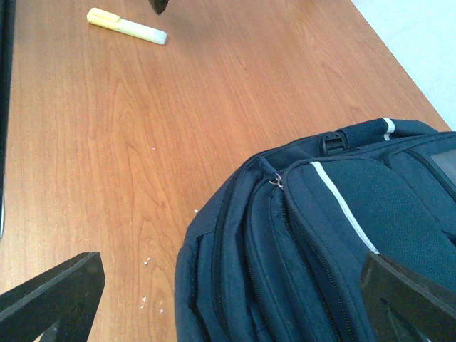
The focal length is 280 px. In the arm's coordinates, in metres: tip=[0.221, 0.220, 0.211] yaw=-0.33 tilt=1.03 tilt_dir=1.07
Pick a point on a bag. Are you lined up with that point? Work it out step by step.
Bag: pixel (274, 251)
Where the gripper would land if lowered straight down: (180, 309)
Error right in the image ≈ 0.066 m
Error up in the image ≈ 0.043 m
Image right, in the arm's axes = (cos(yaw), sin(yaw)) = (cos(-0.33), sin(-0.33)) = (0.946, -0.324)
Image up, in the arm's axes = (-sin(yaw), cos(yaw)) = (0.324, 0.946)
Move = error right × image right + error up × image up = 0.066 × (0.946, -0.324) + 0.043 × (0.324, 0.946) = (0.076, 0.019) m
New position = tip + move = (0.221, 0.220) + (0.076, 0.019) = (0.297, 0.239) m
Distance to move = √(0.076² + 0.019²) = 0.078 m
Lined up (within 0.02 m)? 0.078 ≥ 0.02, so no
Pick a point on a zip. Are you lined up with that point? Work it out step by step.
Zip: pixel (417, 156)
Where the gripper would land if lowered straight down: (180, 309)
Error right in the image ≈ 0.258 m
Error up in the image ≈ 0.171 m
Image right, in the arm's axes = (cos(yaw), sin(yaw)) = (cos(-0.33), sin(-0.33)) = (0.946, -0.324)
Image up, in the arm's axes = (-sin(yaw), cos(yaw)) = (0.324, 0.946)
Move = error right × image right + error up × image up = 0.258 × (0.946, -0.324) + 0.171 × (0.324, 0.946) = (0.299, 0.078) m
New position = tip + move = (0.221, 0.220) + (0.299, 0.078) = (0.520, 0.298) m
Distance to move = √(0.299² + 0.078²) = 0.309 m
Lined up (within 0.02 m)? 0.309 ≥ 0.02, so no
